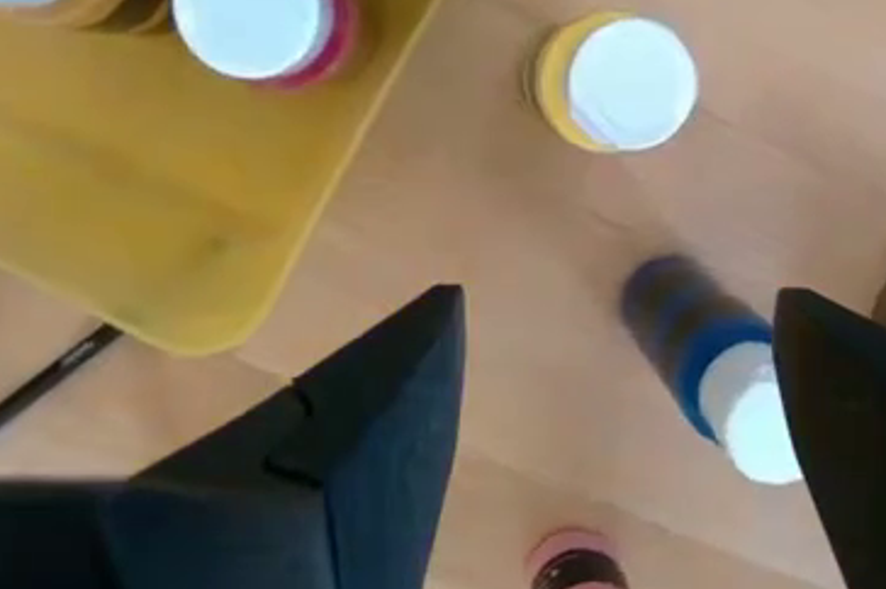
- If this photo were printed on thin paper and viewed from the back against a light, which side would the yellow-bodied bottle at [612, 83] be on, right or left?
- Left.
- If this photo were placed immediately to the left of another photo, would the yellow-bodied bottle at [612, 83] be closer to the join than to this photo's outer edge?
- Yes.
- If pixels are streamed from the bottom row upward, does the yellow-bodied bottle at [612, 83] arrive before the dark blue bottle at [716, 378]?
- No.
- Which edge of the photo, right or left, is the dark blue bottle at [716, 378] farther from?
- Left.
